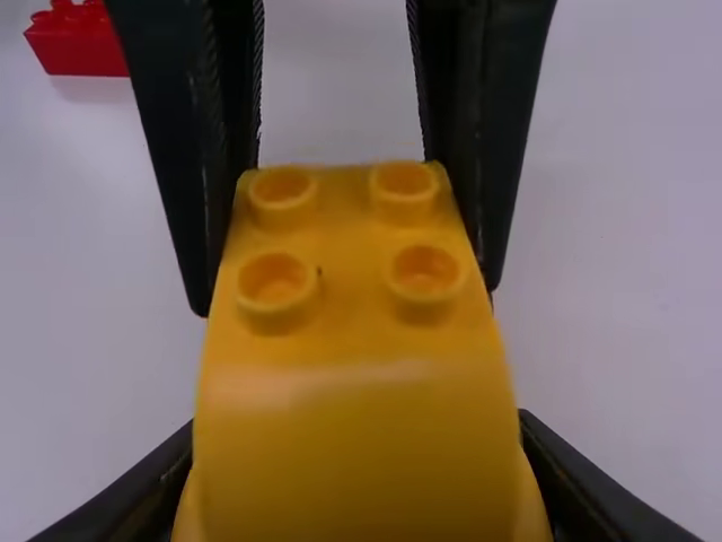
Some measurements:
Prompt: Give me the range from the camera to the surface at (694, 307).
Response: 12.2 cm.

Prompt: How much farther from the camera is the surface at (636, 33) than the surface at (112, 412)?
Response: 11.0 cm.

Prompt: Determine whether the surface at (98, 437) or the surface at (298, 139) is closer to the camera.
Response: The surface at (98, 437).

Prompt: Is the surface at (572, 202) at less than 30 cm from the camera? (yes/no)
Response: Yes.

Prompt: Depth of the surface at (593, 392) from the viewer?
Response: 10.9 cm.

